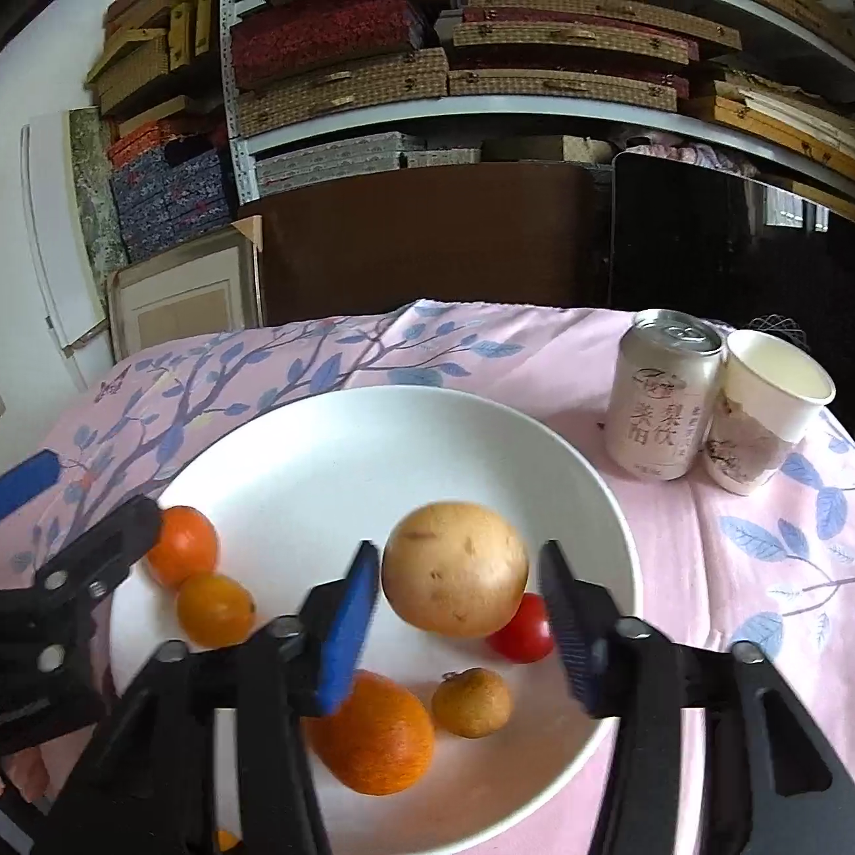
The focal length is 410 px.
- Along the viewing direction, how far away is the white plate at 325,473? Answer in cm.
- 24.0 cm
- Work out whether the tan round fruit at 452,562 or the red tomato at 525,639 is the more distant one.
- The red tomato
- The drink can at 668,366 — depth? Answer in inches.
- 7.3 in
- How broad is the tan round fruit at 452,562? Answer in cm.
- 3.9 cm
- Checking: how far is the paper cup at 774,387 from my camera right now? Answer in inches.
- 6.2 in
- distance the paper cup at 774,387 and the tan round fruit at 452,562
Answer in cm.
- 18.0 cm
